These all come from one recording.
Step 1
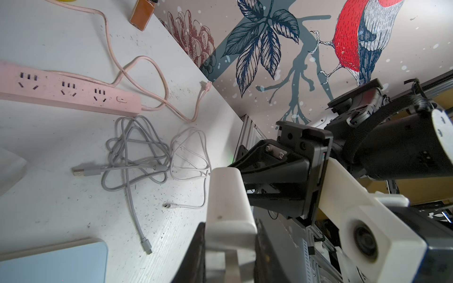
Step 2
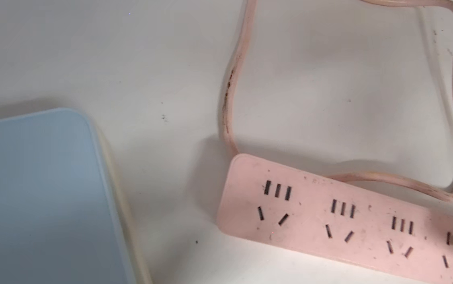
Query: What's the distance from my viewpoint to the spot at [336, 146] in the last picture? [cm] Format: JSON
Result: {"value_cm": 20.2}
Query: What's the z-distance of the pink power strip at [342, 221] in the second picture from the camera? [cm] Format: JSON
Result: {"value_cm": 15.0}
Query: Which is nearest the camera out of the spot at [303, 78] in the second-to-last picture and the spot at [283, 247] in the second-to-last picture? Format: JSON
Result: {"value": "spot at [283, 247] in the second-to-last picture"}
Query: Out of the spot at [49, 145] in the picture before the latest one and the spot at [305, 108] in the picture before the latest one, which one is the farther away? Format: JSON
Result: {"value": "spot at [305, 108] in the picture before the latest one"}
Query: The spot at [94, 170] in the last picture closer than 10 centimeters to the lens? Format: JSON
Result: {"value": false}
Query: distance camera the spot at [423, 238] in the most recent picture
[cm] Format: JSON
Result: {"value_cm": 14.9}
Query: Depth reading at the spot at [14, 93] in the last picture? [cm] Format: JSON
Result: {"value_cm": 19.1}
